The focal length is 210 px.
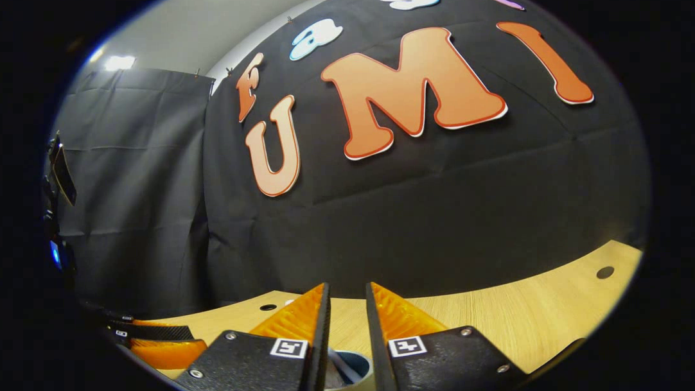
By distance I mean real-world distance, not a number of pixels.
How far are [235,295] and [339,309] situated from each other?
693mm

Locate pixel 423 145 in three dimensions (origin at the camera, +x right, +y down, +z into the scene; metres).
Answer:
(0.142, -0.106, 0.357)

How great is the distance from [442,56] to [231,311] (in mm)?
910

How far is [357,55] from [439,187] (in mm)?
408

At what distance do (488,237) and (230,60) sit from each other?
5.811ft

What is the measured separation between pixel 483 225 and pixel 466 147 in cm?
15.8

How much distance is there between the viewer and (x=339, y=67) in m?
0.43

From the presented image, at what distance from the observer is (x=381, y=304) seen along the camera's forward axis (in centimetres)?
10.8

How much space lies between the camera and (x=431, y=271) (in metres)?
0.36

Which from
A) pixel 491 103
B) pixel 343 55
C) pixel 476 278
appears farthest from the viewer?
pixel 343 55

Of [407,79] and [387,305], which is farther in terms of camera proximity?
[407,79]

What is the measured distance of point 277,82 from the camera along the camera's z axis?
602mm

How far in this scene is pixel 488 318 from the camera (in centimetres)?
20.2

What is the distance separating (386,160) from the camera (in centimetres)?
40.4

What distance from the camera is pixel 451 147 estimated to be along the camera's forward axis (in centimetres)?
32.7

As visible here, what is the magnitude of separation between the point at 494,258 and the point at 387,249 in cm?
22.3

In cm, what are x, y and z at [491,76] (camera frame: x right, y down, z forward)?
(27.3, -25.6, 24.8)

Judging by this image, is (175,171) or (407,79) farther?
(175,171)

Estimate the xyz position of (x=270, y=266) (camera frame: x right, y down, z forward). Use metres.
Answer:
(-0.266, 0.278, 0.645)

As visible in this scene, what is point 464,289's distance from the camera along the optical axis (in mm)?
323

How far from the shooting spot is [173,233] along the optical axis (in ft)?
2.26

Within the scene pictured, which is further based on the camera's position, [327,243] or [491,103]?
[327,243]

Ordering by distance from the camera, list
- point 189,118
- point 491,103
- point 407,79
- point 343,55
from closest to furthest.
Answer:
point 491,103 → point 407,79 → point 343,55 → point 189,118
